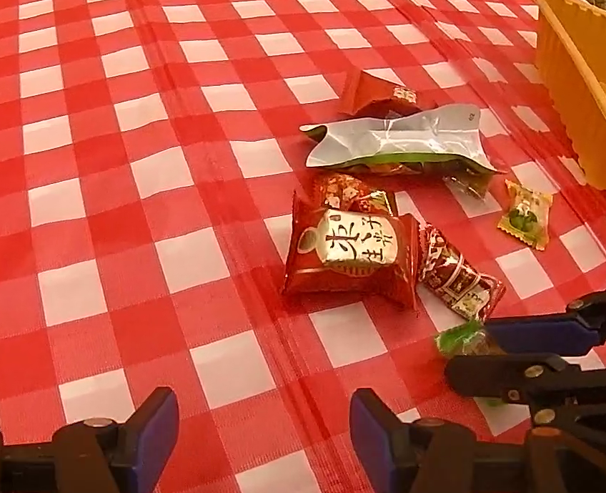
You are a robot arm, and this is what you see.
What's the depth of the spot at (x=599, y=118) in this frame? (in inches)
11.9 inches from the camera.
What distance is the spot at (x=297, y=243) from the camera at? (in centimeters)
It's roughly 23.2 centimeters from the lens.
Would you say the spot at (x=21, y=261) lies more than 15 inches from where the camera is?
no
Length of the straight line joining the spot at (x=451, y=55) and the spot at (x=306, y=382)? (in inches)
Best guess: 11.7 inches.
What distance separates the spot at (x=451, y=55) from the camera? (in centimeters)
It's roughly 39.2 centimeters from the lens.
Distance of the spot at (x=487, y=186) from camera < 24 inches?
yes
